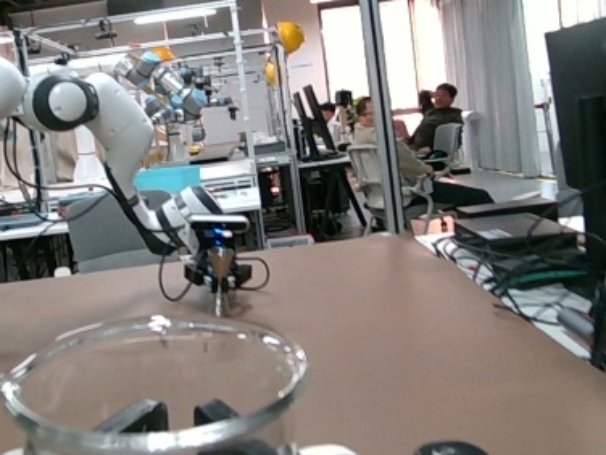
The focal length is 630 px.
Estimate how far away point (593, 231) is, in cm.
100.3
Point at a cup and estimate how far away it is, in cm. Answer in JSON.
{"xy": [160, 454], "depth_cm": 9.8}
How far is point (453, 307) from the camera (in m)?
1.037
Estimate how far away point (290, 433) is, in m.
0.113
